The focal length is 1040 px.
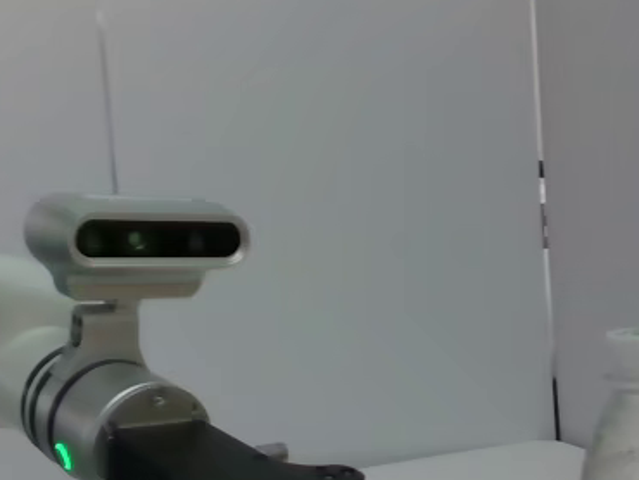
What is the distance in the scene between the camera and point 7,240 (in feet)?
2.782

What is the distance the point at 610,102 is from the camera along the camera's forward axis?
89.6cm

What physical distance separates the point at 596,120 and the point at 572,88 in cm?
4.5

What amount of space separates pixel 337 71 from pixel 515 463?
1.254ft

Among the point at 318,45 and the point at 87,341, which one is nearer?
the point at 87,341

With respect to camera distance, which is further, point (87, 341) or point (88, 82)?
point (88, 82)

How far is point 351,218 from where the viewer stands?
3.110 feet

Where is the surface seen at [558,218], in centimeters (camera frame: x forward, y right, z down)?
(98.3, 22.1, -2.0)

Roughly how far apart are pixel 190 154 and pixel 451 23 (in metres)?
0.272

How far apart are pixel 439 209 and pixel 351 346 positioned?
15.1 cm

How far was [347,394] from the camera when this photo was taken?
3.119 ft

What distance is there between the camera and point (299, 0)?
92.7cm

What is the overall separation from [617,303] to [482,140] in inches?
7.68

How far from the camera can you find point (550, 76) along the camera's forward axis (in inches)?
38.56

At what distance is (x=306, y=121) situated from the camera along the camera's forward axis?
0.932 meters

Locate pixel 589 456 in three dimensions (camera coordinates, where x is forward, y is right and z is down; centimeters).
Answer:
(45.2, 11.5, 9.3)

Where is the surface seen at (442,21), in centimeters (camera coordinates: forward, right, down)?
(97.1, 11.2, -19.8)

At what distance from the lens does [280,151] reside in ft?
3.035

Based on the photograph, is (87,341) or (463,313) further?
(463,313)

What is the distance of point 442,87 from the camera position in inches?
38.29

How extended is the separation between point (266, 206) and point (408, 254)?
0.468 feet
